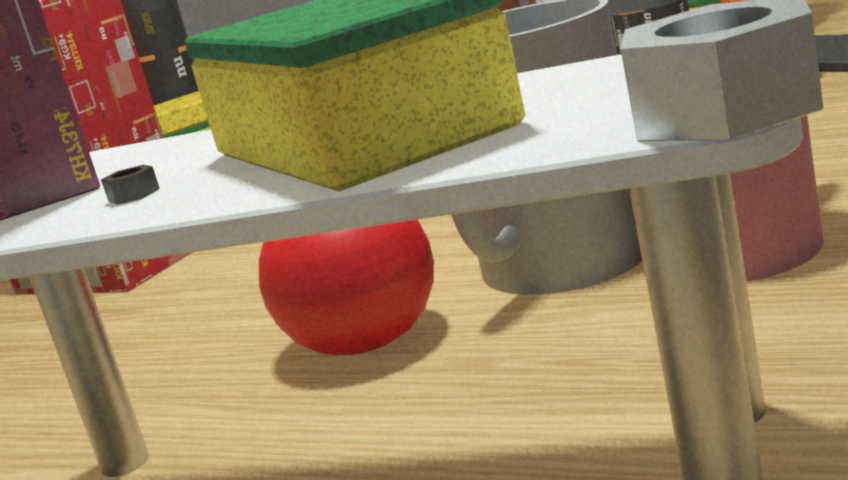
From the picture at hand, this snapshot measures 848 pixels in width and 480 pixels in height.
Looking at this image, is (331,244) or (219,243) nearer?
(219,243)

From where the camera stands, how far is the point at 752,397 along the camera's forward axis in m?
0.345

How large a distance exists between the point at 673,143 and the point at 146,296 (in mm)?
439

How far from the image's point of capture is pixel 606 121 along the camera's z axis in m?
0.262

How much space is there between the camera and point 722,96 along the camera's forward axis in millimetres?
221

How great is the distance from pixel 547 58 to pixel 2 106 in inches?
8.76

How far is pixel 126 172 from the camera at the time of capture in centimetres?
30.7

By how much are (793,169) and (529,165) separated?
9.21 inches

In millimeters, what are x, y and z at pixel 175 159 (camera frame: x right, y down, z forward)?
(-76, -25, 341)

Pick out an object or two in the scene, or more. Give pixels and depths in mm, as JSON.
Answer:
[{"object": "sponge", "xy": [357, 85], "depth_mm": 254}]

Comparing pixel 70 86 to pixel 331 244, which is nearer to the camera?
pixel 331 244

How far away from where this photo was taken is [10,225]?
307mm

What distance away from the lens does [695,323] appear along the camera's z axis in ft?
0.803

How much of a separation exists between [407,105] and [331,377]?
0.707ft

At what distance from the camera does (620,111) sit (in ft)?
0.879

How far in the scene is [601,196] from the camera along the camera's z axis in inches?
18.64

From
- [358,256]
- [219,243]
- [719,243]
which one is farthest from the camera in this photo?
[358,256]

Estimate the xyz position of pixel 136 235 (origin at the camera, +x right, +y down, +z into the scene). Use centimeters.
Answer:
(-7.0, -0.1, 26.9)
